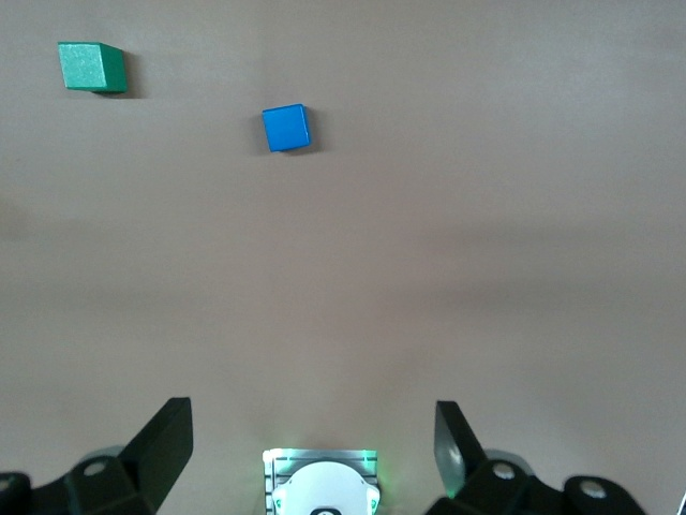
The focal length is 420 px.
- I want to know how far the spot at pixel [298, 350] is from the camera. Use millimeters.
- 647 mm.
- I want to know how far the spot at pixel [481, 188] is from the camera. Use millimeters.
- 574 mm.
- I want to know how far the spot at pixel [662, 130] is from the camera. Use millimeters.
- 554 mm.
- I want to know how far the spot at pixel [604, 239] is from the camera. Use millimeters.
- 599 mm.
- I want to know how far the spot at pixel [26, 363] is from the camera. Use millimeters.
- 647 mm.
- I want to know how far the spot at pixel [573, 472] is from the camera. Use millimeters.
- 728 mm.
